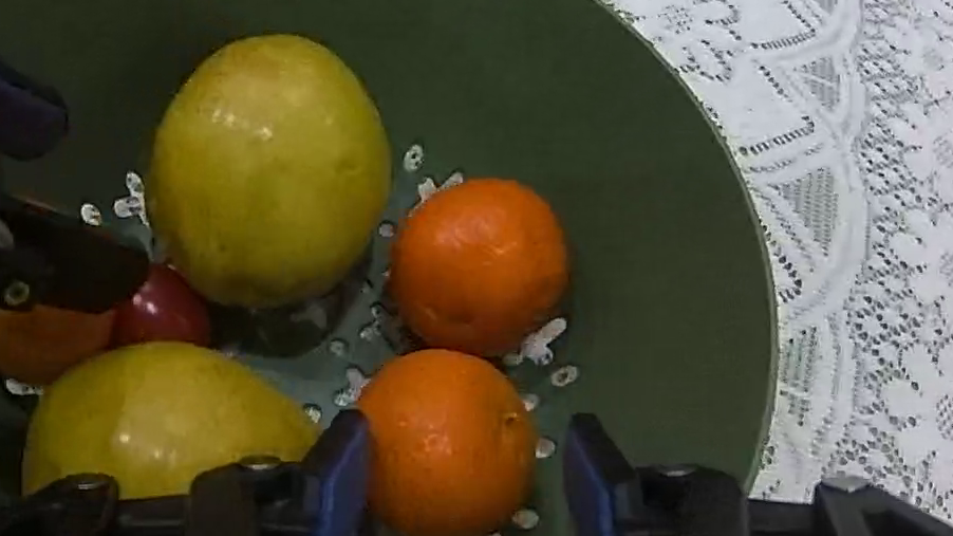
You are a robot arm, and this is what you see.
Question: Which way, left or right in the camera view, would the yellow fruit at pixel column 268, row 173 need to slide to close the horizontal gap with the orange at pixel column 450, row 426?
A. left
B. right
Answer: B

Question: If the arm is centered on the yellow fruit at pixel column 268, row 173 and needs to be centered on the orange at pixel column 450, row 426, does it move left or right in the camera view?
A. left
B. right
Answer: B

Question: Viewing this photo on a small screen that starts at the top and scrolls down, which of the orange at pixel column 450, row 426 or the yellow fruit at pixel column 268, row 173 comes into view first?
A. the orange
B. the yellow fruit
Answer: B

